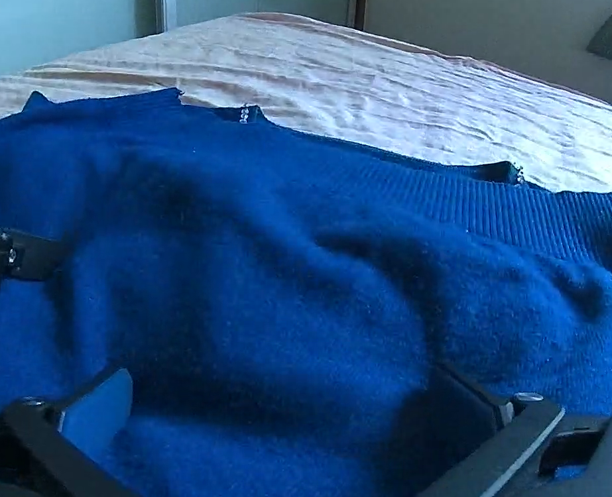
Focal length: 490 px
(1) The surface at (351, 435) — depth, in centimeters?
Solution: Approx. 12.8 cm
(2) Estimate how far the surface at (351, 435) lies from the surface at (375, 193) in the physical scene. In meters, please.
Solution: Approx. 0.149 m
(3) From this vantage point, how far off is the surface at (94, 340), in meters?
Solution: Approx. 0.149 m
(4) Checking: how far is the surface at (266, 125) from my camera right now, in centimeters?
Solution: Approx. 31.1 cm
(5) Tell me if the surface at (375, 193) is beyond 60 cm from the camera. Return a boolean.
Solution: False
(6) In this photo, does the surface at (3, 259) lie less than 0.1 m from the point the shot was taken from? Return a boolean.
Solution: False
